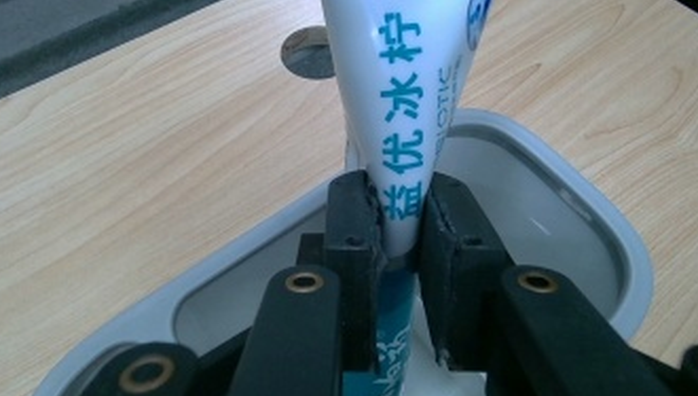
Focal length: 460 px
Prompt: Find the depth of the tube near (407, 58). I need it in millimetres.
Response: about 70 millimetres

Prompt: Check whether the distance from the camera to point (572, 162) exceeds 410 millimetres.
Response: no

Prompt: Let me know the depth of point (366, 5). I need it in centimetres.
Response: about 6.6 centimetres

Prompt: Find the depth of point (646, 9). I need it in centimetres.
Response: about 33.5 centimetres

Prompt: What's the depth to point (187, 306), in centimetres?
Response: about 11.4 centimetres

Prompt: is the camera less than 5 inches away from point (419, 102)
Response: yes

